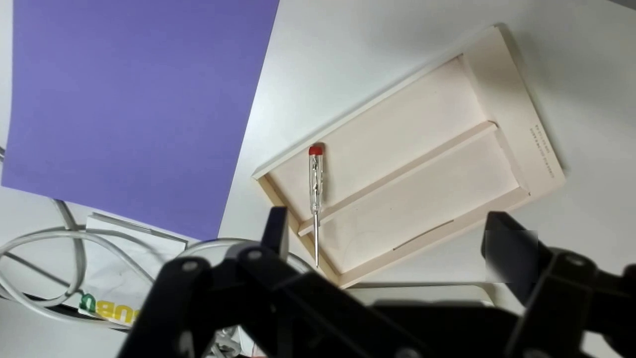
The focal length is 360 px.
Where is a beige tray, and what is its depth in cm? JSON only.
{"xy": [524, 109], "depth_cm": 36.0}
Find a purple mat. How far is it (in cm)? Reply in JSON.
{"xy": [133, 104], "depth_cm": 40.6}
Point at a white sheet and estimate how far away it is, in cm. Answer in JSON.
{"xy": [106, 278], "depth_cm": 49.1}
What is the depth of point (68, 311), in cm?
51.7
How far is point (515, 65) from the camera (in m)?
0.345
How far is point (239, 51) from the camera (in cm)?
38.1
